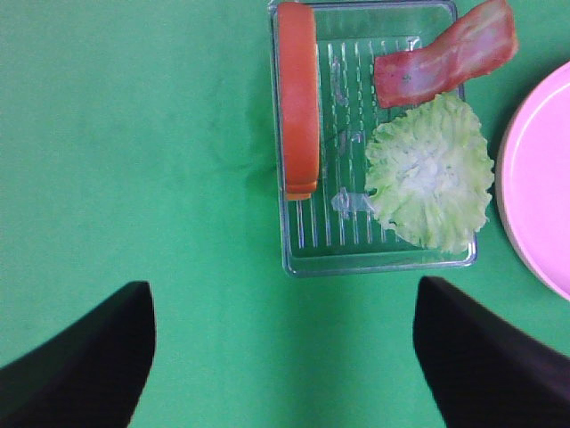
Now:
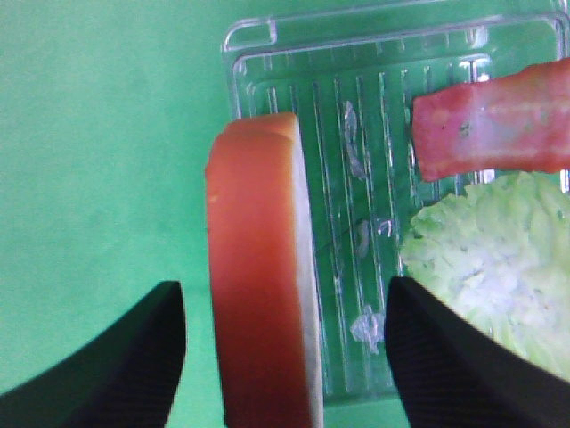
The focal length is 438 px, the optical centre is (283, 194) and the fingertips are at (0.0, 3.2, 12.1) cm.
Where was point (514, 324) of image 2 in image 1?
[436, 196]
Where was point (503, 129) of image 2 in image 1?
[427, 76]
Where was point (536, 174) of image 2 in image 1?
[444, 93]
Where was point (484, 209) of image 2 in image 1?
[417, 124]
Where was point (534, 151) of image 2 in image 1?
[443, 81]
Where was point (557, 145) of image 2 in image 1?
[452, 72]
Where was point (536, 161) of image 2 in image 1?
[443, 86]
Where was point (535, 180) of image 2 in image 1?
[443, 96]
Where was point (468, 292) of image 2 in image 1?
[408, 180]
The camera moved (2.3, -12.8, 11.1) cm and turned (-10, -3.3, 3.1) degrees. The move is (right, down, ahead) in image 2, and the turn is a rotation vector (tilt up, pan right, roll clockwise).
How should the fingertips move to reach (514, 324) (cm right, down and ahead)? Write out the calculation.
Same point in image 1: (436, 196)
Lens distortion: small
With the camera's turn undone = (436, 196) rotated by (10, 3.3, -3.1) degrees = (466, 109)
Shift in y = 109 - 324 = -215 px
Pixels from centre = 109 - 194 = -85 px
Depth = (focal length * move down - pixels from centre * move ahead) / shift = (438 * (-12.8) - (-85) * 11.1) / (-215) = (-5606.4 - (-943.5)) / (-215) = -4662.9 / (-215) = 21.7 cm
Right of the camera ~ 11.3 cm
Down from the camera ~ 6.3 cm
From the fingertips = (right, down, depth) - fingertips = (11.3, 6.3, 21.7) - (0.0, 3.2, 12.1) = (11.3, 3.1, 9.6) cm
Is that point where the fingertips would close? no
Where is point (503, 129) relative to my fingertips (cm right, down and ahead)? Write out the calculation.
Same point in image 1: (427, 76)
Lens distortion: small
With the camera's turn undone = (427, 76) rotated by (10, 3.3, -3.1) degrees = (457, -24)
Shift in y = -24 - 129 = -153 px
Pixels from centre = -24 - 194 = -218 px
Depth = (focal length * move down - pixels from centre * move ahead) / shift = (438 * (-12.8) - (-218) * 11.1) / (-153) = (-5606.4 - (-2419.8)) / (-153) = -3186.6 / (-153) = 20.8 cm
Right of the camera ~ 10.3 cm
Down from the camera ~ -3.0 cm
From the fingertips = (right, down, depth) - fingertips = (10.3, -3.0, 20.8) - (0.0, 3.2, 12.1) = (10.3, -6.2, 8.7) cm
Is that point where the fingertips would close? no
